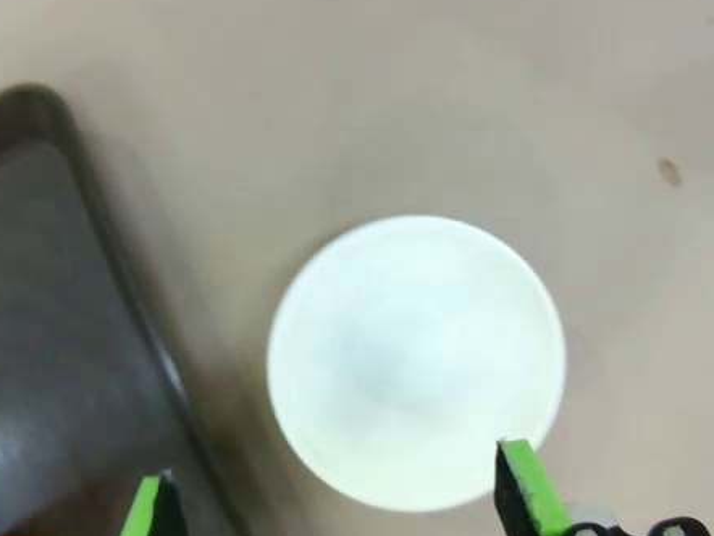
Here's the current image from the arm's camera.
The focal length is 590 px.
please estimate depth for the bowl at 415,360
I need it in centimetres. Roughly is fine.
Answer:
26
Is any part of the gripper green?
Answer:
Yes, its fingertips are.
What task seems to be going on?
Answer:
Possibly picking up or placing tableware.
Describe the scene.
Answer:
A round white dish, which looks like a bowl, sits on a plain beige surface. Part of a dark tray with a rounded corner is at the left. Green and black gripper fingers reach in from the bottom edge, and there is a small brown mark on the surface at the upper right.
